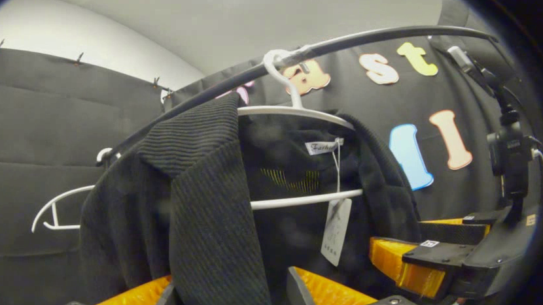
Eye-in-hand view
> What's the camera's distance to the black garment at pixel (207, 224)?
It's about 0.11 metres away.
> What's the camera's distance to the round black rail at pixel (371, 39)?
It's about 0.21 metres away.
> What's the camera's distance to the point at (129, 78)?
It's about 1.09 metres away.
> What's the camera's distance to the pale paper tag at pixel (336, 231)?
It's about 0.22 metres away.
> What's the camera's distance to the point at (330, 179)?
It's about 0.23 metres away.
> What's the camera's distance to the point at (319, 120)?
It's about 0.24 metres away.
